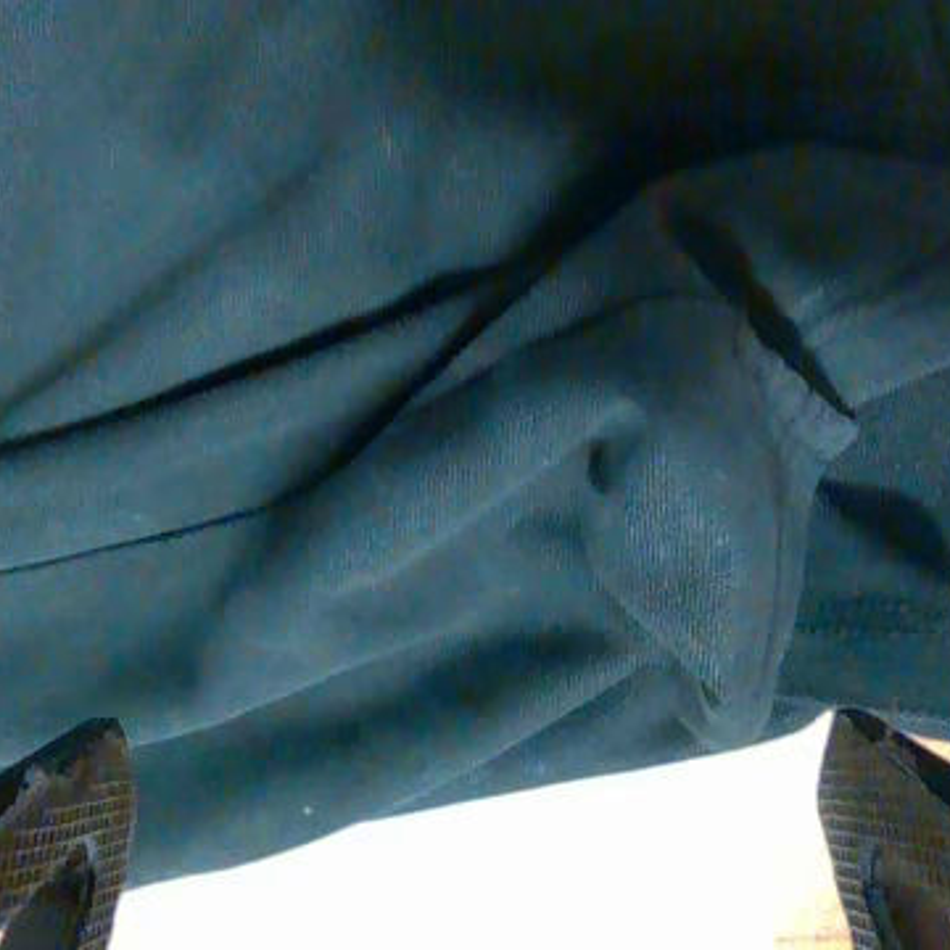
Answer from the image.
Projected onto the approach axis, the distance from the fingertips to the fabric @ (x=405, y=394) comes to 0.086 meters.
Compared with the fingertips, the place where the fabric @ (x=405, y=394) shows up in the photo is higher.
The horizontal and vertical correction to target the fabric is 0.013 meters left and 0.016 meters up.
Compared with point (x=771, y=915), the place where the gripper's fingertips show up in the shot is higher.
